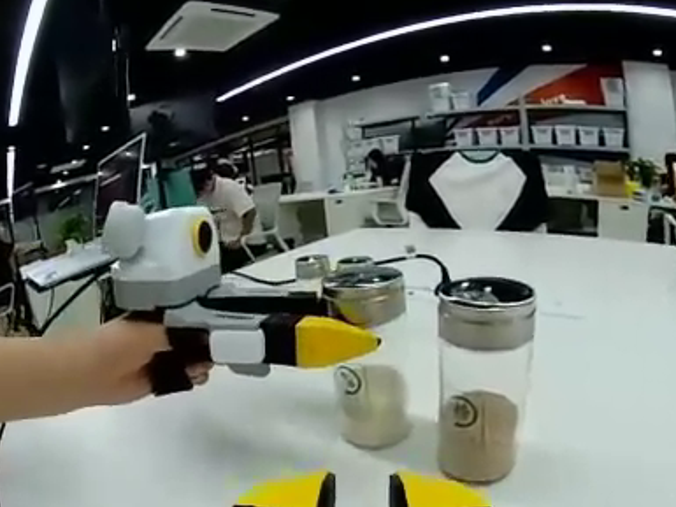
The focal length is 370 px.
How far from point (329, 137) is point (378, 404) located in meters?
6.00

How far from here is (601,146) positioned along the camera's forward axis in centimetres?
367.9

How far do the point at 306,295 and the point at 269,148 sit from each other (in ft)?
19.28

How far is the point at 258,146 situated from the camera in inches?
227.43

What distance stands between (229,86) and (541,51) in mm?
4343

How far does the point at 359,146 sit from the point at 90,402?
18.923 ft

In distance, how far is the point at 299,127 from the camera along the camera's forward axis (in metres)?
5.68

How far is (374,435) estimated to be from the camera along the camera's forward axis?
234mm

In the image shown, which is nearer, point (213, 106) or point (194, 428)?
point (194, 428)

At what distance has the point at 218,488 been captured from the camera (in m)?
0.21

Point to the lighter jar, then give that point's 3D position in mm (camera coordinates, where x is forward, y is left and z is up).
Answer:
(367, 364), at (224, -18, -69)

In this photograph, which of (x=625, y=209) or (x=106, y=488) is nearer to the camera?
(x=106, y=488)

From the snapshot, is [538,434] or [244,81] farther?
[244,81]

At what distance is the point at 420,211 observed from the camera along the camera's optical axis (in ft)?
3.92

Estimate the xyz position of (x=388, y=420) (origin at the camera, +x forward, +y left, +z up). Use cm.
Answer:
(23.3, -3.4, -11.3)

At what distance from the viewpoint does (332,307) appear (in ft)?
0.74

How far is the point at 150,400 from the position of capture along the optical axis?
0.33m

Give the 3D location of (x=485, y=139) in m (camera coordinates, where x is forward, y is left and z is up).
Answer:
(4.761, -2.023, 1.661)
